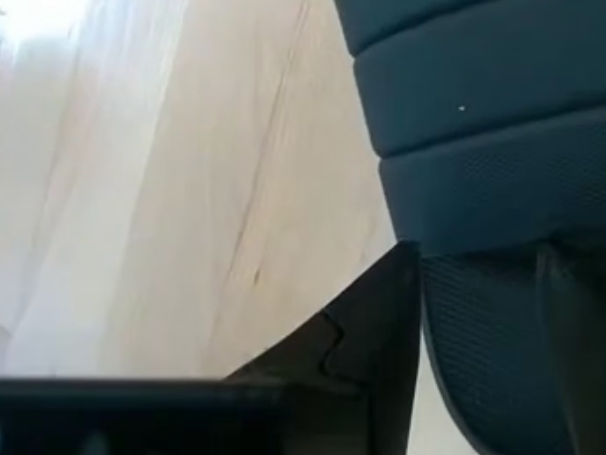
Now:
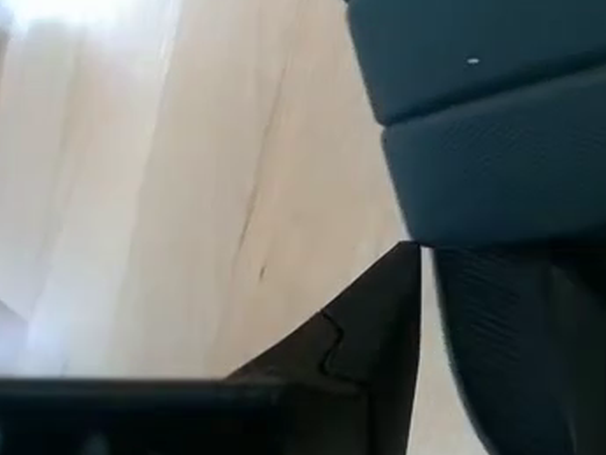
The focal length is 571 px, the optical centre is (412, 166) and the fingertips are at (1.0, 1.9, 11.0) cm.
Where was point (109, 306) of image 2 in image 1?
[102, 312]
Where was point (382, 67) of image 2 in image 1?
[382, 110]
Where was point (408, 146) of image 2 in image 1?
[403, 174]
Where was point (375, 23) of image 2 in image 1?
[379, 76]
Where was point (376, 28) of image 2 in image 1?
[380, 80]
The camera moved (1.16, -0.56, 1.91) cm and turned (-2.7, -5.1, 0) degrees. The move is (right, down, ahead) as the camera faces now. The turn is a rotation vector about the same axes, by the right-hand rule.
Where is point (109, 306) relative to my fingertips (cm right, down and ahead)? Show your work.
Match in image 1: (102, 312)
Lens distortion: small
With the camera's turn undone = (102, 312) rotated by (2.7, 5.1, 0) degrees = (168, 278)
Shift in x = 168 - 109 = 59 px
Pixels from centre = 168 - 412 = -244 px
Depth = (focal length * move right - pixels from centre * move ahead) / shift = (571 * 1.16 - (-244) * 1.91) / 59 = (662.36 - (-466.04)) / 59 = 1128.4 / 59 = 19.1 cm
Right of the camera = (x - centre x) * depth / focal length = (109 - 412) * 19.1 / 571 = -10.1 cm
Down from the camera = (y - centre y) * depth / focal length = (306 - 166) * 19.1 / 571 = 4.7 cm
Offset = (right, down, depth) - fingertips = (-10.1, 4.7, 19.1) - (1.0, 1.9, 11.0) = (-11.1, 2.8, 8.1) cm
Is that point where the fingertips would close? no
